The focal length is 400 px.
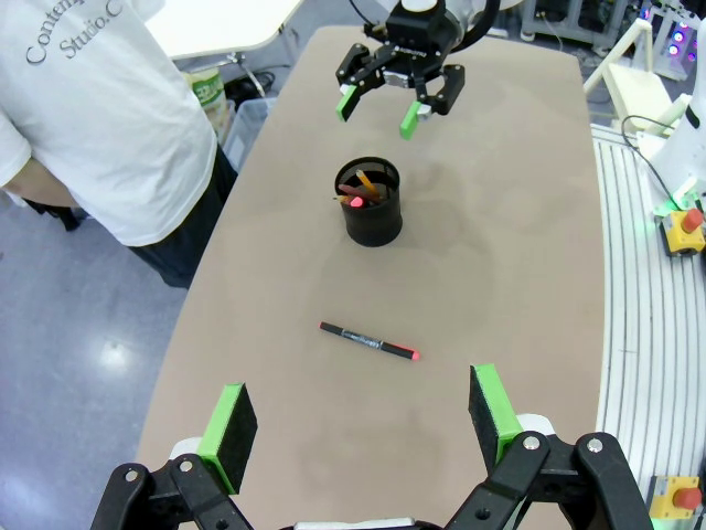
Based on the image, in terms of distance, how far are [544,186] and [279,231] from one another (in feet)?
1.38

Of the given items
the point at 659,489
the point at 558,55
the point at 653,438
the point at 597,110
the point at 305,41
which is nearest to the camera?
the point at 659,489

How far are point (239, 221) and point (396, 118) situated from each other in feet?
1.06

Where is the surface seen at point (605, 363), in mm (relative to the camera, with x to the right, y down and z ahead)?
(423, 154, 575)

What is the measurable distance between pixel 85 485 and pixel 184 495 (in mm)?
1990

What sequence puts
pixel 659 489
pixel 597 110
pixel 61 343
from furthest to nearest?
pixel 597 110 → pixel 61 343 → pixel 659 489

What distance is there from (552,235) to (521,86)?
332 millimetres

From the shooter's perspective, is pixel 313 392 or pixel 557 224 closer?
pixel 313 392

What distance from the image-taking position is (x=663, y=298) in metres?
0.60

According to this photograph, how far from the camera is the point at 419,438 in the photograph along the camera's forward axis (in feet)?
1.50

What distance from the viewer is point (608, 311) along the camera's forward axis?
24.00 inches

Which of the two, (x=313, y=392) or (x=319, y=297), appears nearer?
(x=313, y=392)

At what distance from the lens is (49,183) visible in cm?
56.5

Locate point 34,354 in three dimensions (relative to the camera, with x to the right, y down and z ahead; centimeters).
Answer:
(-177.0, 45.3, 167.8)

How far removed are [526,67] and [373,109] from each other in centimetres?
34.0

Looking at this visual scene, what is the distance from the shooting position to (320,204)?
0.61 meters

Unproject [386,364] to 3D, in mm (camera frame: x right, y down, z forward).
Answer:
(40, 117, 500)

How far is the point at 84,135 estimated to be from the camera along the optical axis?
52.3 cm

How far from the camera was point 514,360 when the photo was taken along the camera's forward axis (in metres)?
0.48

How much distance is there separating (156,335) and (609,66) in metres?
2.04

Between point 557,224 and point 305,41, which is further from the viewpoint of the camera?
point 305,41

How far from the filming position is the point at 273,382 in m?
0.51

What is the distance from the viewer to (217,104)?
1.74 meters
